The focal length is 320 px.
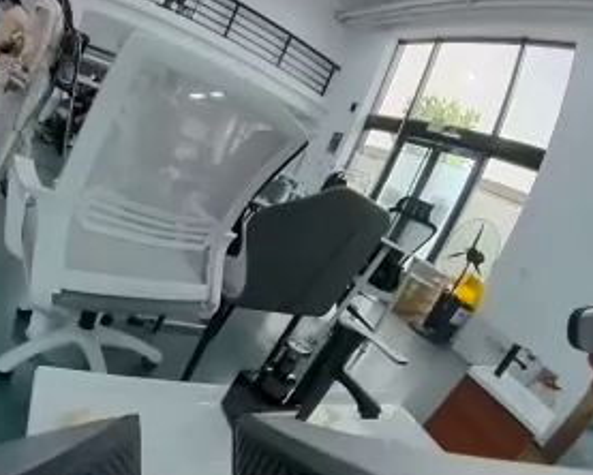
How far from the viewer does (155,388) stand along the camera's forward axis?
346 millimetres

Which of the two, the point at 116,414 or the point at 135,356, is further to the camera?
the point at 135,356

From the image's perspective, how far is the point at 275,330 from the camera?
1.81 meters

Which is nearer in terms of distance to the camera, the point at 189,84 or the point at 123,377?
the point at 123,377

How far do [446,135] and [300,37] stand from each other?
3229mm

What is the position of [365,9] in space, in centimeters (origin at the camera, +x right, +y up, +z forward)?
(151.8, 420.5, 568.8)

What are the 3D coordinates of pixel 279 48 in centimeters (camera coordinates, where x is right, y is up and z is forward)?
(-14.5, 358.8, 584.3)

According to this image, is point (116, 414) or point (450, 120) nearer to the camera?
point (116, 414)

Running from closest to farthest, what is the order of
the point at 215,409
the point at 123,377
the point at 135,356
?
the point at 123,377, the point at 215,409, the point at 135,356

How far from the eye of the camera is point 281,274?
872 millimetres

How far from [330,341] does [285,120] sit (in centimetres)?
42.7

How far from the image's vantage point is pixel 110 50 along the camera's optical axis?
4608 millimetres

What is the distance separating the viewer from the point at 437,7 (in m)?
4.85

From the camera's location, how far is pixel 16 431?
1.559ft

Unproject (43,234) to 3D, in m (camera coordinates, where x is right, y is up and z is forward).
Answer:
(-0.444, 0.013, 0.457)

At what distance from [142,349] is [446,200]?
5040 mm

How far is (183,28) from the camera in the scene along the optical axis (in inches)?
181.79

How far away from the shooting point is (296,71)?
6.24 meters

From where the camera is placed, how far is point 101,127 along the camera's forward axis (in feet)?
1.49

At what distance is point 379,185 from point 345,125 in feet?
4.45

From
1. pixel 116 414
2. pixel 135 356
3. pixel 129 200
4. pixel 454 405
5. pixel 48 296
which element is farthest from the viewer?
pixel 454 405

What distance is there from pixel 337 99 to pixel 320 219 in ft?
20.96

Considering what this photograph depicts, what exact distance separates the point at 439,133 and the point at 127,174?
5.62 m
